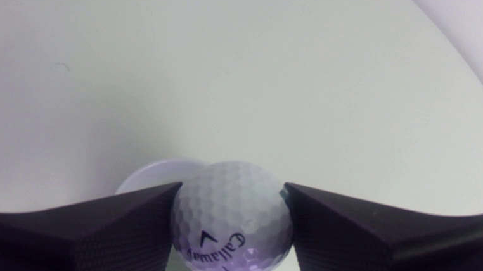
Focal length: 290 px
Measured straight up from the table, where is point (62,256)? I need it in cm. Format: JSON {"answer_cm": 19.8}
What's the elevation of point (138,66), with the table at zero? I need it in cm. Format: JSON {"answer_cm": 0.0}
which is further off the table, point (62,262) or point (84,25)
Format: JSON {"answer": "point (62,262)"}
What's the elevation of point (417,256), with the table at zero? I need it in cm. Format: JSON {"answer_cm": 21.1}
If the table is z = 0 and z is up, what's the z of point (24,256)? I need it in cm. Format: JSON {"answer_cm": 19.5}
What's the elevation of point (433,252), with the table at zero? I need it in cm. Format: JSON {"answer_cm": 21.3}
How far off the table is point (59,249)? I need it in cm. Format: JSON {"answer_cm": 19.8}
